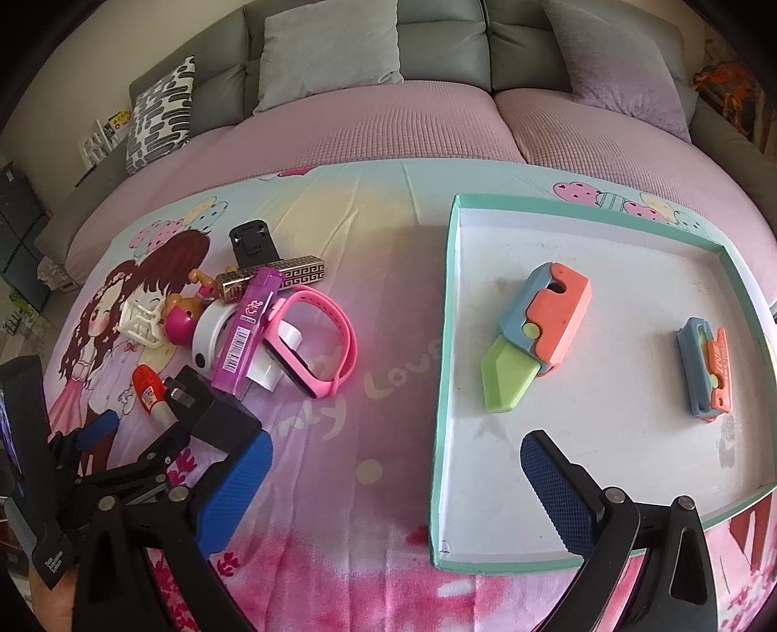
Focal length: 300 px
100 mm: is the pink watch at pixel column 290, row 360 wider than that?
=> No.
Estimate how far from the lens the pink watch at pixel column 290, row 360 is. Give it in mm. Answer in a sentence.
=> From where the picture was taken, the pink watch at pixel column 290, row 360 is about 155 mm away.
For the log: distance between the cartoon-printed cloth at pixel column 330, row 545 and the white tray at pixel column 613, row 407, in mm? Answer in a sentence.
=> From the cartoon-printed cloth at pixel column 330, row 545 to the white tray at pixel column 613, row 407 it is 177 mm.
